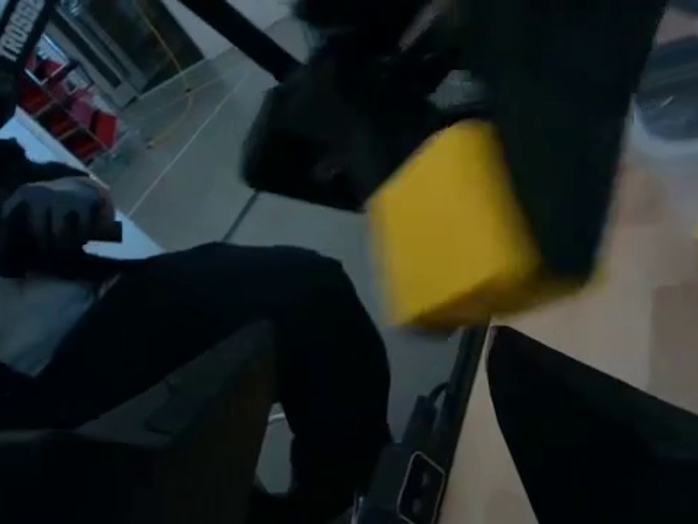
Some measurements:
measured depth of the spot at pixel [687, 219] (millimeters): 378
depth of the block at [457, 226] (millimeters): 92
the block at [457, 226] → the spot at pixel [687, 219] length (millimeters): 379
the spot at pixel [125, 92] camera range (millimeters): 4495
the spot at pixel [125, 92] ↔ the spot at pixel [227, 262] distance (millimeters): 4602
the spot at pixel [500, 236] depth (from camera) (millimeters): 84
